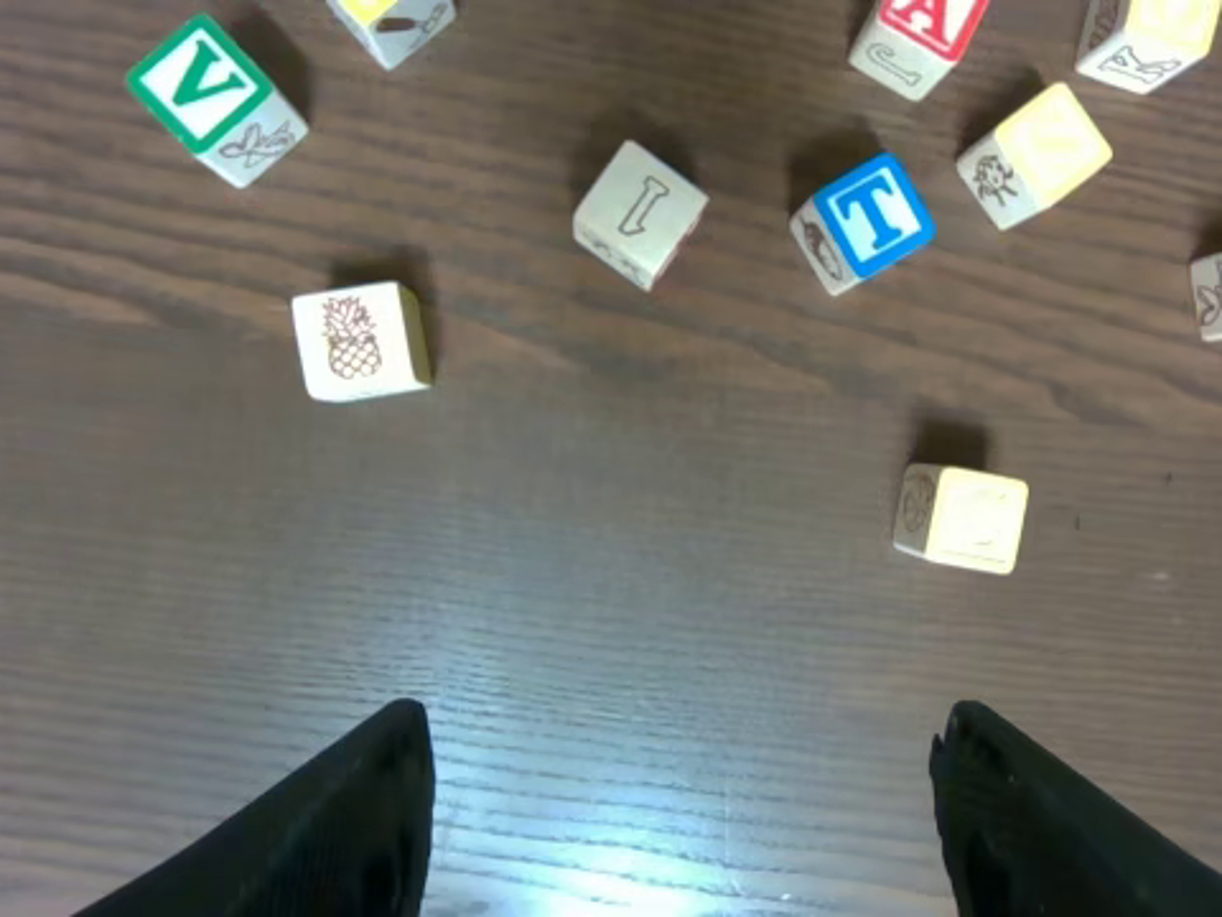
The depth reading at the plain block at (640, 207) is 24.5 cm.
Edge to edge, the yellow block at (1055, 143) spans 2.8 cm.
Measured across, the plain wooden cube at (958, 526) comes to 3.8 cm.
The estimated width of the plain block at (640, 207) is 3.1 cm.
